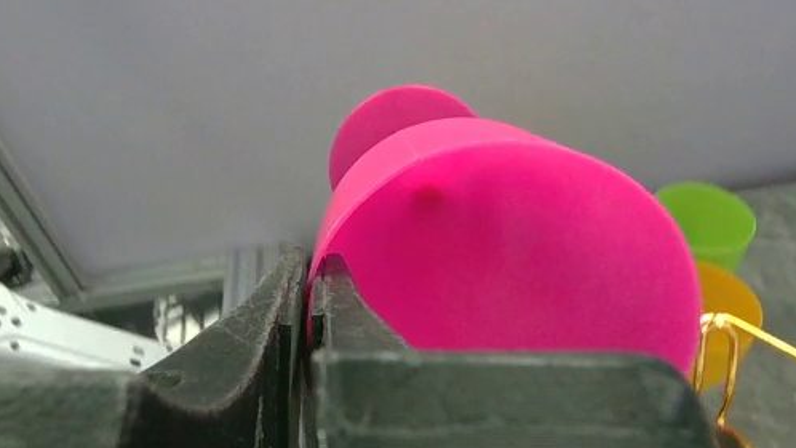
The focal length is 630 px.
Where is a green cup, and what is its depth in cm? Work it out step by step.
Position in the image: (715, 220)
Edges: (690, 182), (740, 259)
Apparent size = √((740 - 690)² + (259 - 182)²) = 92 px
Physical size ≈ 8.3 cm
Distance = focal length × physical size / apparent size = 630 × 8.3 / 92 = 56.8 cm
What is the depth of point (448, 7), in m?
0.624
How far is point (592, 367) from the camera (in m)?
0.037
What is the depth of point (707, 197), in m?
0.567
